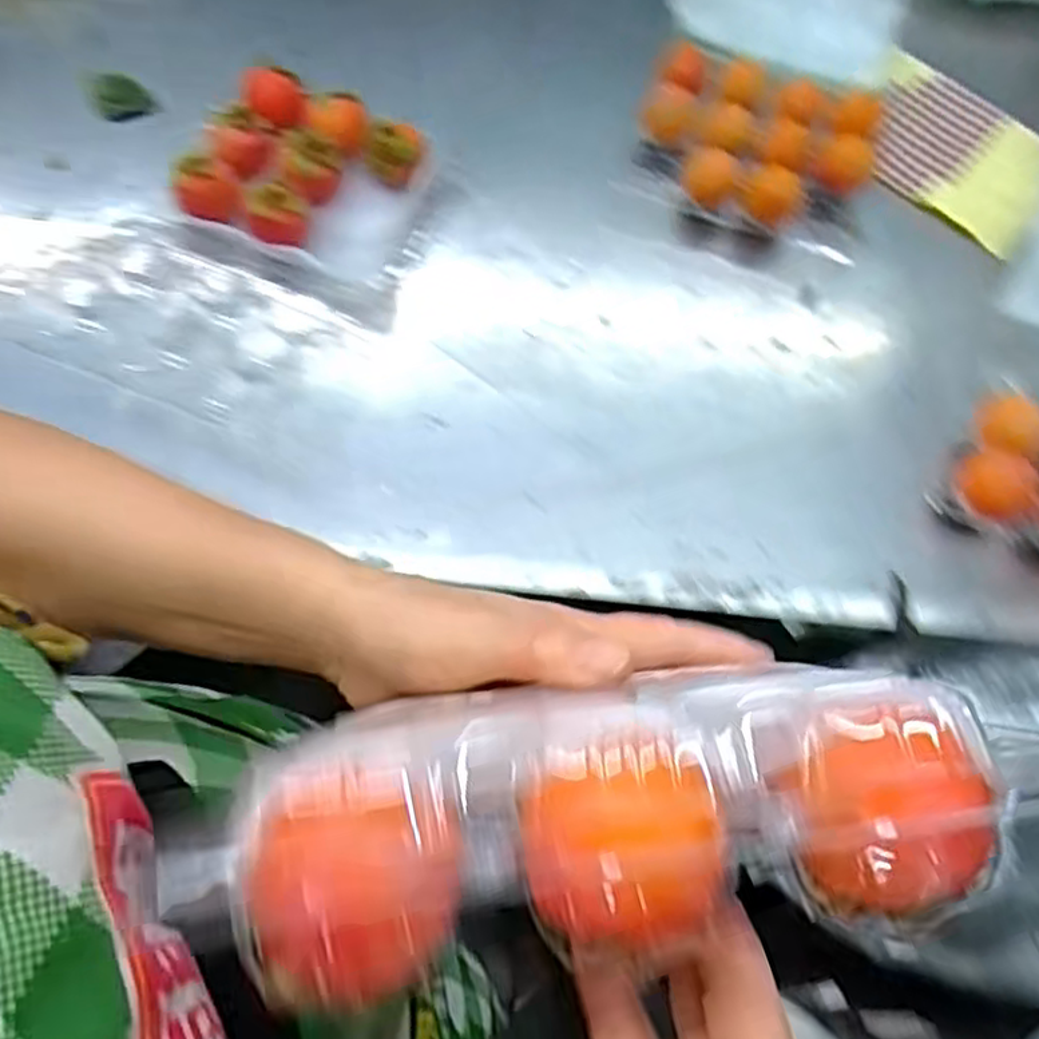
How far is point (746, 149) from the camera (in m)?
0.612
